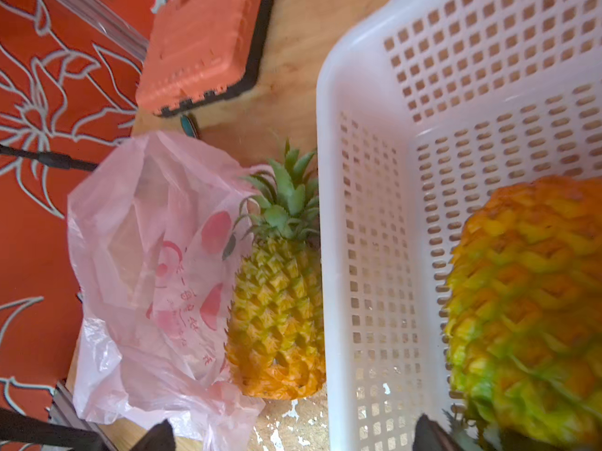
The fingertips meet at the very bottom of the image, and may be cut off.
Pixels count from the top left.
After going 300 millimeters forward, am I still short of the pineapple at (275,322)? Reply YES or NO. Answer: NO
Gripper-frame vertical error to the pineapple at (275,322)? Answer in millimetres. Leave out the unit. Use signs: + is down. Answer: 63
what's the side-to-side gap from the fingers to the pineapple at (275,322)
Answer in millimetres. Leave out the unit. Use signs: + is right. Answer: -18
